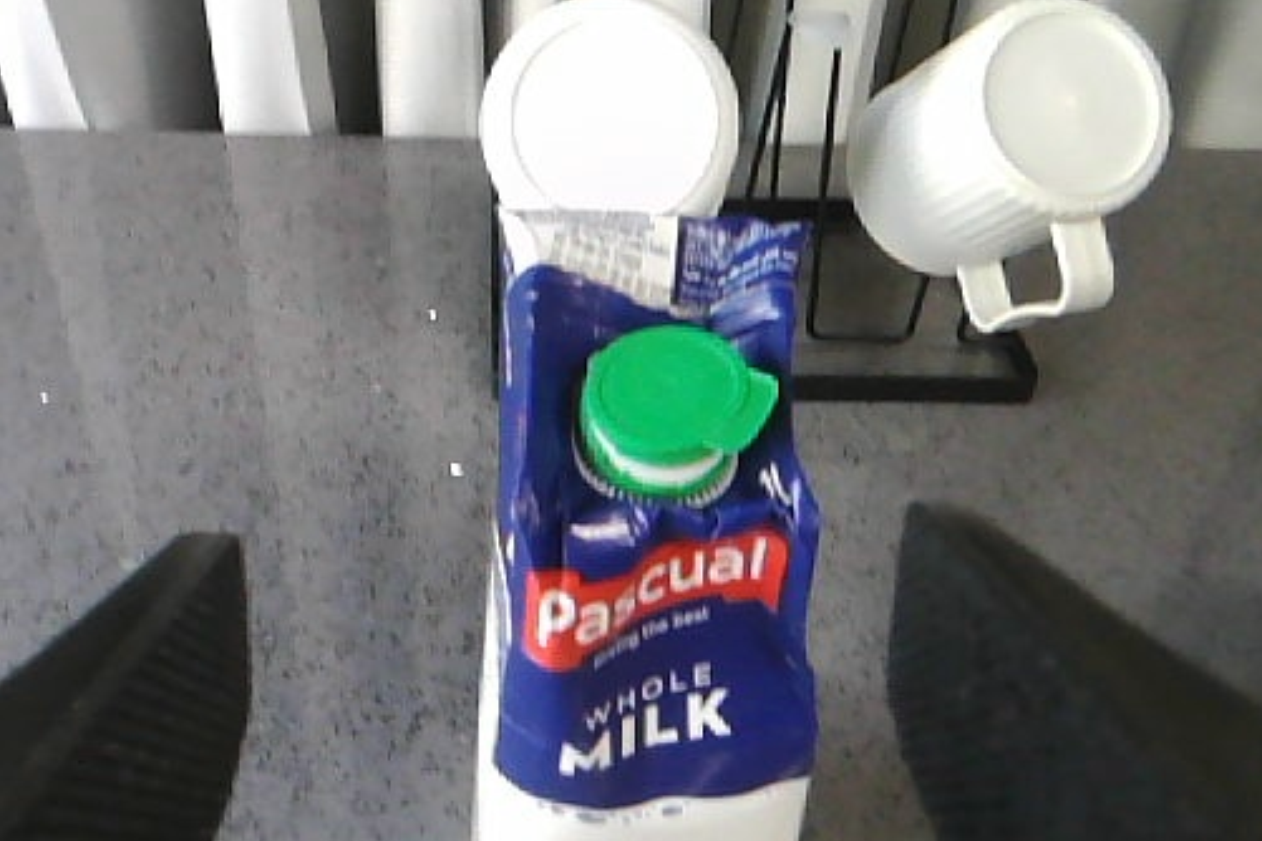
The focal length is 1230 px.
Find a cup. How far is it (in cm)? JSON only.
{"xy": [1023, 129], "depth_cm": 40.8}
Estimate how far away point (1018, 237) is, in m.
0.431
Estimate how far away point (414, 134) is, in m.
0.647
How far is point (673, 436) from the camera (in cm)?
21.0
